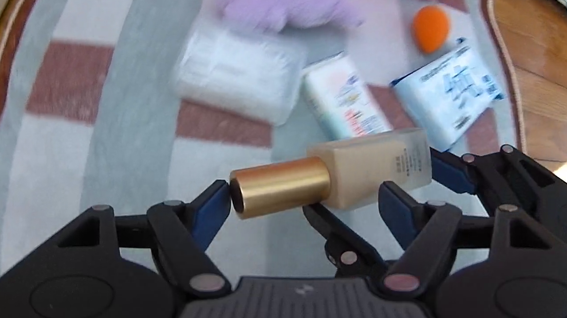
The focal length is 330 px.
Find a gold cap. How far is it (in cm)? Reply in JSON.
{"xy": [281, 186], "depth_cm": 13.8}
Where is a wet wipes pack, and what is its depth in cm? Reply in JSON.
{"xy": [446, 93], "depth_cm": 30.5}
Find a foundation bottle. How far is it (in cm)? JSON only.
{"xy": [370, 164], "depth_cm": 14.8}
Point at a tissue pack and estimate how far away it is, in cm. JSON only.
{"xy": [344, 102], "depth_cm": 26.3}
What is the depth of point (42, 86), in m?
0.212
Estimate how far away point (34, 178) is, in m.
0.187
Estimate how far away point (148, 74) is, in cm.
24.6
